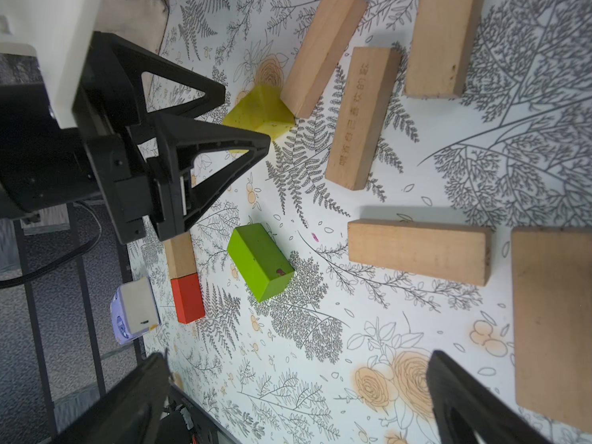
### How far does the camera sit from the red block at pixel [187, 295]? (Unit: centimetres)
37.5 centimetres

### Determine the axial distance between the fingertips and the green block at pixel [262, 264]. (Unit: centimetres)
12.5 centimetres

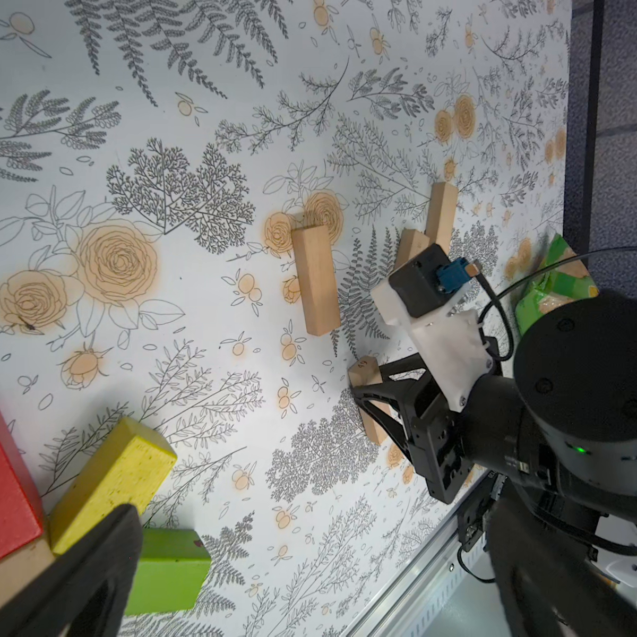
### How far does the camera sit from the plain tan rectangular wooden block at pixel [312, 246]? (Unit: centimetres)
25.4 centimetres

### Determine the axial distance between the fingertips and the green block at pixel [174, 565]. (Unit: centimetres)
6.0 centimetres

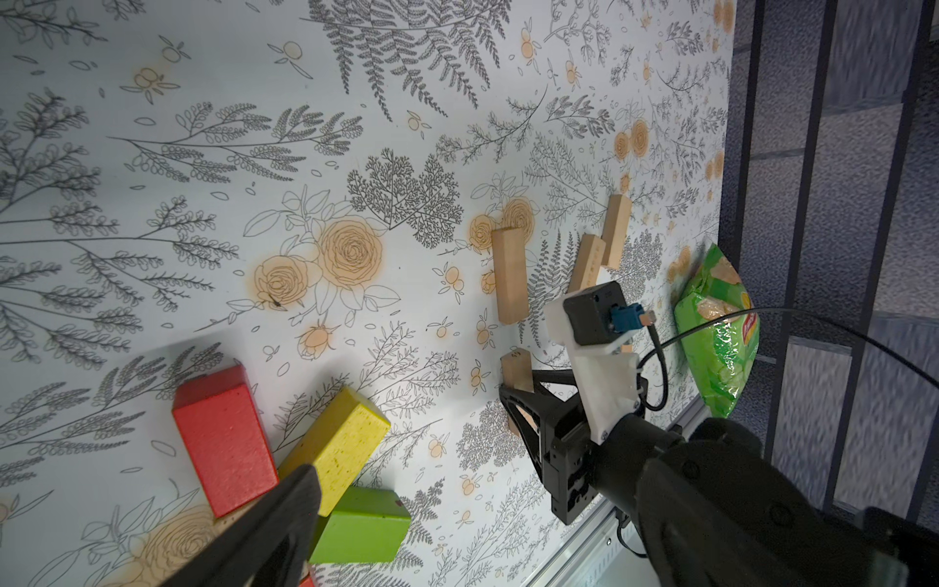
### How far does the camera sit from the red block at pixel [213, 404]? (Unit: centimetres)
15.1 centimetres

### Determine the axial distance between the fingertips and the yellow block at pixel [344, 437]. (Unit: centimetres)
7.2 centimetres

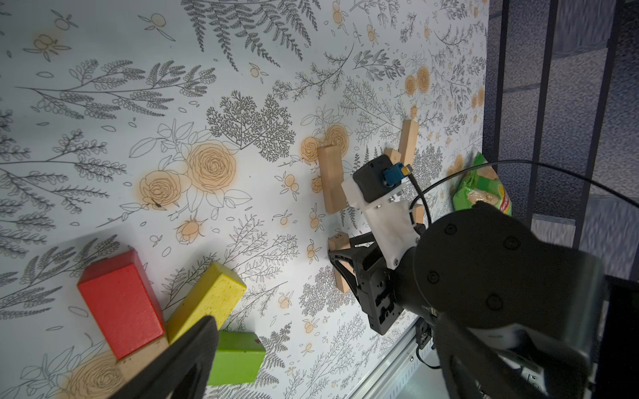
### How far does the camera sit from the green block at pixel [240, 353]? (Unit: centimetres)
20.5 centimetres

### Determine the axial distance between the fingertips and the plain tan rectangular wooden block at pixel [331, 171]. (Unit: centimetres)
18.5 centimetres

